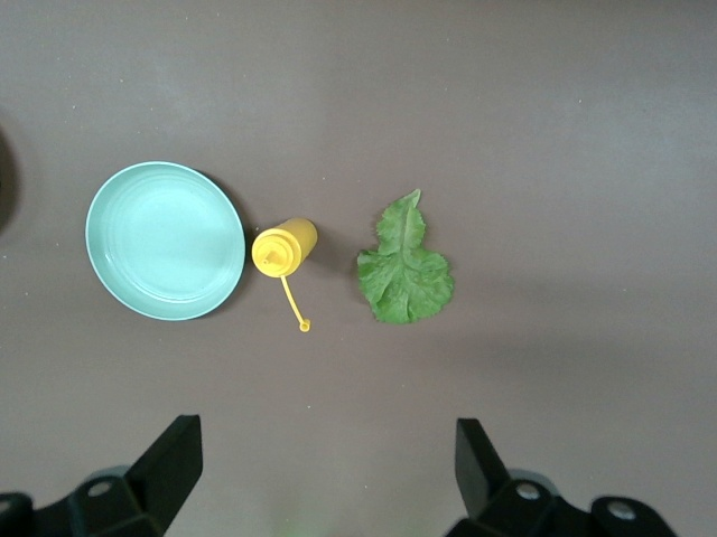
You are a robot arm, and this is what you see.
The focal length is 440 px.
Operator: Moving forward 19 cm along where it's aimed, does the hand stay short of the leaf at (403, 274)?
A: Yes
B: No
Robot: A: Yes
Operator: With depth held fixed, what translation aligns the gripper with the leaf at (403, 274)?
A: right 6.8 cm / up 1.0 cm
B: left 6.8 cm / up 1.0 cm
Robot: A: right 6.8 cm / up 1.0 cm
